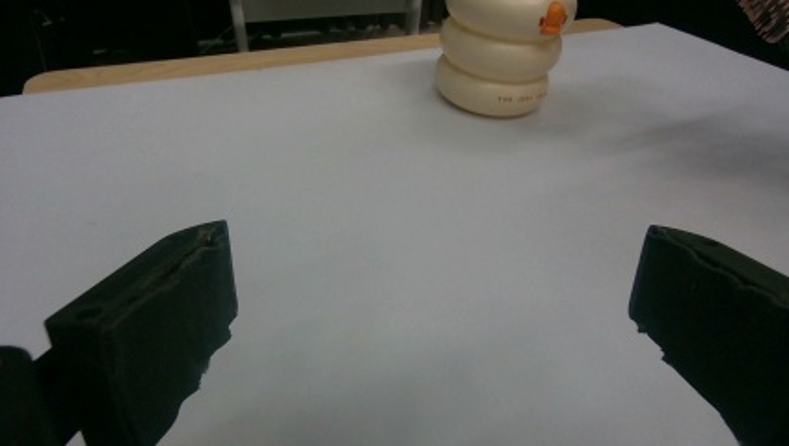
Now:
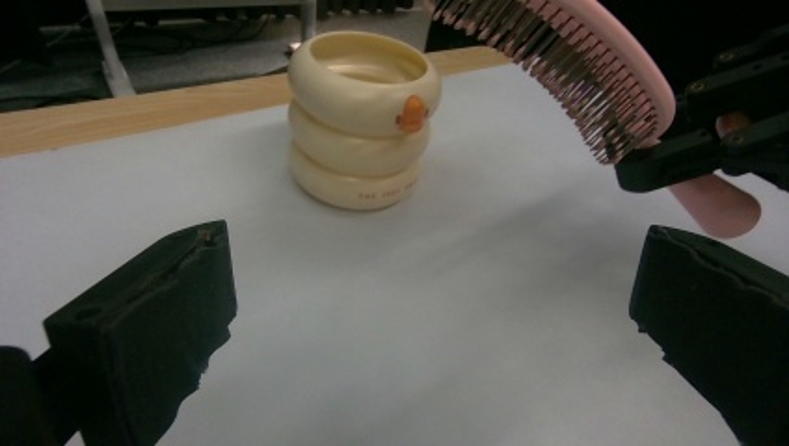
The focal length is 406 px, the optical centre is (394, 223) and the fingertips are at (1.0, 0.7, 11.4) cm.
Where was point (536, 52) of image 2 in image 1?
out of view
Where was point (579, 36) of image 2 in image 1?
out of view
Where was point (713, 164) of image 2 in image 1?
out of view
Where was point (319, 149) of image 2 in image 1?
[466, 58]
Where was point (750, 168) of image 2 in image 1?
out of view
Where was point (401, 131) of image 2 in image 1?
[541, 35]
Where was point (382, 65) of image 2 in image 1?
out of view
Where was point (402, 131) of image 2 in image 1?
[543, 35]
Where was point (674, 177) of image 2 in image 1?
out of view
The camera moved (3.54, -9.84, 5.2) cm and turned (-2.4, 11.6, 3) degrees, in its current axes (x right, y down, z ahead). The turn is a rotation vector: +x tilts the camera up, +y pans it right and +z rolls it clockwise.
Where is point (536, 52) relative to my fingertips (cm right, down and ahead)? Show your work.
Same point in image 1: out of view, so can't triangulate
Depth ≈ 15.3 cm
Right of the camera = (x − centre x) × depth / focal length = (536 − 394) × 15.3 / 406 = 5.4 cm
Down from the camera = (y − centre y) × depth / focal length = (52 − 223) × 15.3 / 406 = -6.4 cm
From the fingertips = (right, down, depth) − fingertips = (5.4, -6.4, 15.3) − (1.0, 0.7, 11.4) = (4.4, -7.1, 3.9) cm
Between the fingers? no
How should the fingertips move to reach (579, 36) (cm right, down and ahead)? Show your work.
Same point in image 1: out of view, so can't triangulate
Depth ≈ 13.8 cm
Right of the camera ≈ 6.4 cm
Down from the camera ≈ -6.5 cm
From the fingertips = (right, down, depth) − fingertips = (6.4, -6.5, 13.8) − (1.0, 0.7, 11.4) = (5.4, -7.2, 2.4) cm
Between the fingers? no
